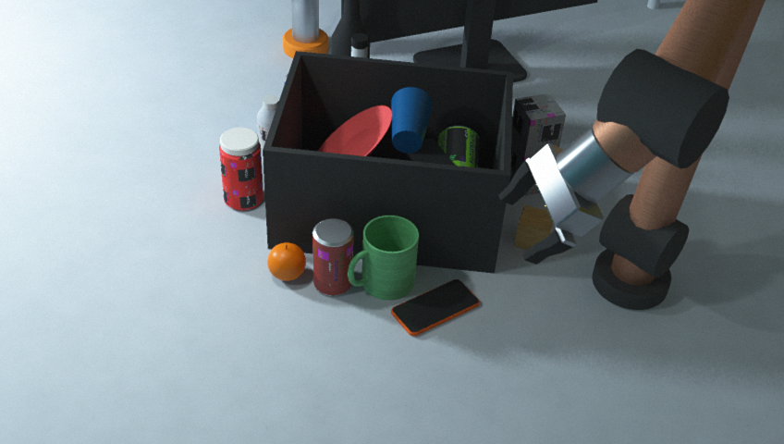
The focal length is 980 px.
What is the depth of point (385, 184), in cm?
159.4
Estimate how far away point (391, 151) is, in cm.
191.2
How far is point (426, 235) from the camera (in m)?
1.659
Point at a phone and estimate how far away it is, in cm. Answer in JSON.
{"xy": [434, 307], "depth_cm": 162.4}
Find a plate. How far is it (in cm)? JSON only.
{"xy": [360, 132], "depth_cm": 178.9}
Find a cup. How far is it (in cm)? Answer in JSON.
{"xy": [410, 118], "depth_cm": 167.3}
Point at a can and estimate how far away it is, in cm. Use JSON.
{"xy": [332, 256], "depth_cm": 157.8}
